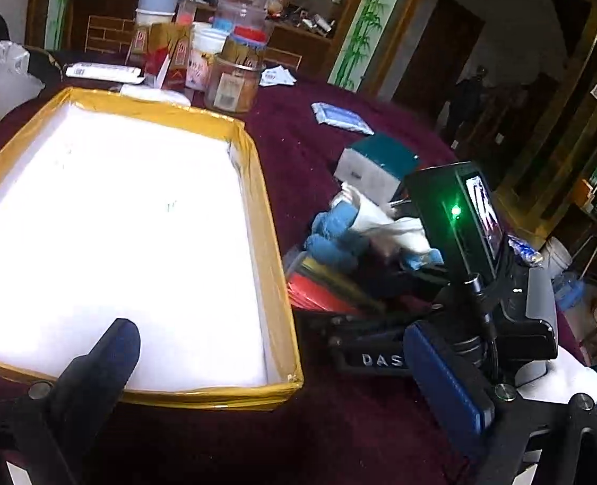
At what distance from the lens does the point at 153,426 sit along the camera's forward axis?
0.146 meters

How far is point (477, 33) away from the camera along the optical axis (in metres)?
3.578

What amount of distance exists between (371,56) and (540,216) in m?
1.674

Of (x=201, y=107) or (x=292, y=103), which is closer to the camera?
(x=201, y=107)

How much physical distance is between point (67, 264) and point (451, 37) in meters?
5.196

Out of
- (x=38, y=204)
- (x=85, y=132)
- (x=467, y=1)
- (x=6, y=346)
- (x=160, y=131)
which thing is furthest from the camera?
(x=467, y=1)

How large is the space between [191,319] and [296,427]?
0.322 ft

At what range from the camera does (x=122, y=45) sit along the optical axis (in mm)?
1063

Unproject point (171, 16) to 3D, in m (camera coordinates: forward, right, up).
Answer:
(0.420, -0.205, 0.377)

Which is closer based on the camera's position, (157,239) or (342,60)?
(157,239)

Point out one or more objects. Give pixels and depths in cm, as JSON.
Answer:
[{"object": "shallow yellow-rimmed box", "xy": [261, 202], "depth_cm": 27.0}]

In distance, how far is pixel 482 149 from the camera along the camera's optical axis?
305.7 centimetres

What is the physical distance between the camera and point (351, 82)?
1.476 meters

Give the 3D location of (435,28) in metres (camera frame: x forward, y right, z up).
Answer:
(3.639, 2.044, 3.003)

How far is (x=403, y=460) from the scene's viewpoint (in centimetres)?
18.5

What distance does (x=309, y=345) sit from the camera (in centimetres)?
23.2

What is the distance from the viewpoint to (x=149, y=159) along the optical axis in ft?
0.989

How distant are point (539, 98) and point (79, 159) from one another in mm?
4021
